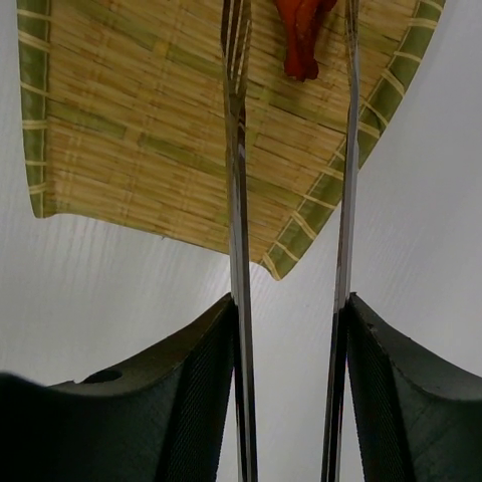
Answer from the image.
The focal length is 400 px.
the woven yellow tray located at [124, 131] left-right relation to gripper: Left.
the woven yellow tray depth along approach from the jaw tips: 7.7 cm.
